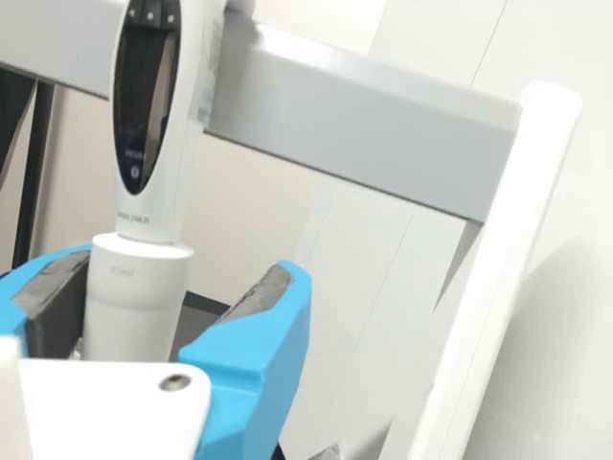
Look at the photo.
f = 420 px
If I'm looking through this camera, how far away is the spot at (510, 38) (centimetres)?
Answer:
27.1 centimetres
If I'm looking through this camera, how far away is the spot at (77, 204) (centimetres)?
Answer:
112.7 centimetres
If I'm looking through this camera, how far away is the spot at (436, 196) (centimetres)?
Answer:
17.7 centimetres
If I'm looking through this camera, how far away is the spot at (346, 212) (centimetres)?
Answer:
40.8 centimetres
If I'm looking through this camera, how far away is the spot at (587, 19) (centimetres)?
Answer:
22.8 centimetres
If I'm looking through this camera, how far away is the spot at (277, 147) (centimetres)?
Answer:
18.0 centimetres
